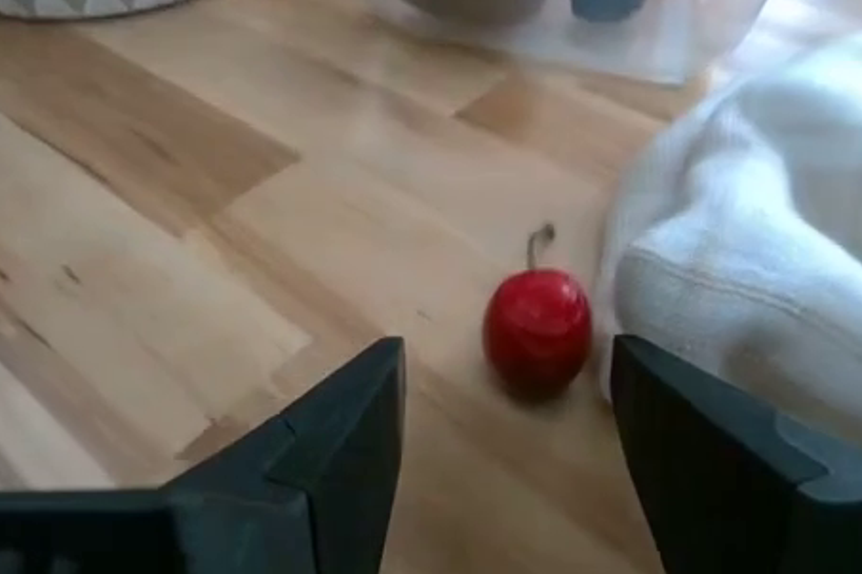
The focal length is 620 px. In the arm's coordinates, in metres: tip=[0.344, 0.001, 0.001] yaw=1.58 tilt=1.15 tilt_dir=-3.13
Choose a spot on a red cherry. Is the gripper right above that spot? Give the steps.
Red cherry: pixel (537, 331)
Going straight down, the gripper lands at: (515, 379)
Error right in the image ≈ 0.004 m
Error up in the image ≈ 0.006 m
Image right, in the arm's axes = (cos(yaw), sin(yaw)) = (cos(1.58), sin(1.58)) = (-0.009, 1.000)
Image up, in the arm's axes = (-sin(yaw), cos(yaw)) = (-1.000, -0.009)
Move = error right × image right + error up × image up = 0.004 × (-0.009, 1.000) + 0.006 × (-1.000, -0.009) = (-0.006, 0.004) m
Target = tip + move = (0.344, 0.001) + (-0.006, 0.004) = (0.338, 0.005) m
Distance to move = √((-0.006)² + 0.004²) = 0.007 m
Lined up (within 0.02 m)? 0.007 < 0.02, so yes
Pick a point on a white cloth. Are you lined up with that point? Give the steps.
White cloth: pixel (845, 274)
Going straight down, the gripper lands at: (515, 379)
Error right in the image ≈ 0.050 m
Error up in the image ≈ 0.002 m
Image right, in the arm's axes = (cos(yaw), sin(yaw)) = (cos(1.58), sin(1.58)) = (-0.009, 1.000)
Image up, in the arm's axes = (-sin(yaw), cos(yaw)) = (-1.000, -0.009)
Move = error right × image right + error up × image up = 0.050 × (-0.009, 1.000) + 0.002 × (-1.000, -0.009) = (-0.002, 0.050) m
Target = tip + move = (0.344, 0.001) + (-0.002, 0.050) = (0.342, 0.051) m
Distance to move = √((-0.002)² + 0.050²) = 0.050 m
Lined up (within 0.02 m)? 0.050 ≥ 0.02, so no
